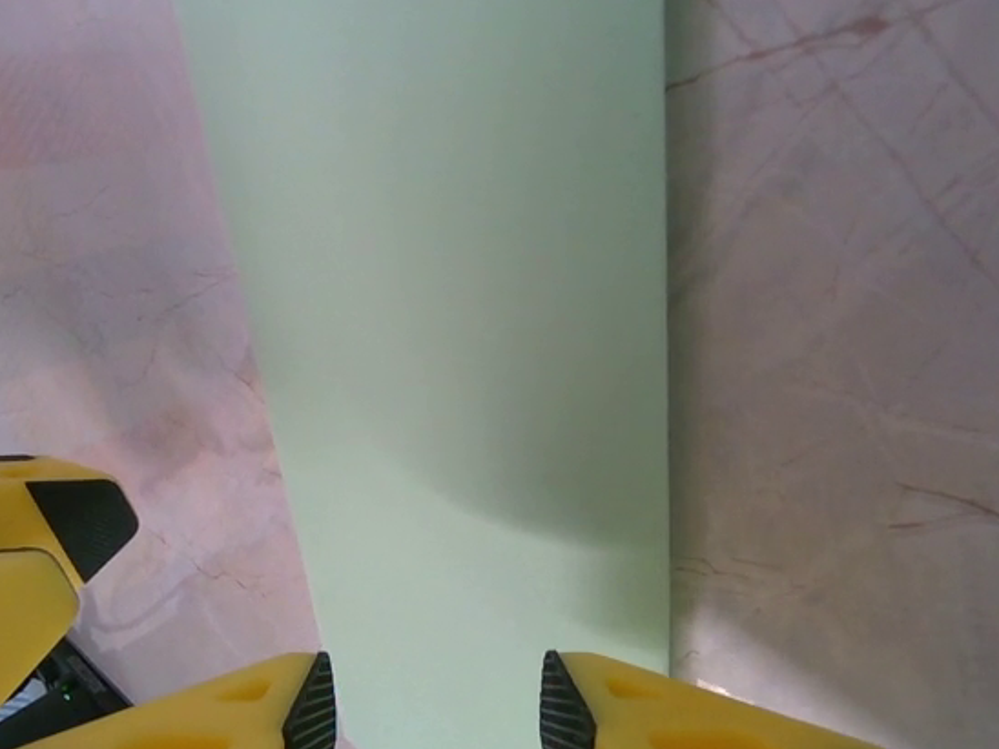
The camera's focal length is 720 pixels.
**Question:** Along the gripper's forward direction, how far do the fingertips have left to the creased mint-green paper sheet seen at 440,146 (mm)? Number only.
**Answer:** 38

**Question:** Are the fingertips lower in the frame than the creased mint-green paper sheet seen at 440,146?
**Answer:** yes

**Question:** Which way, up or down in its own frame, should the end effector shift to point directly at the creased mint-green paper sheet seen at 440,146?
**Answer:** up

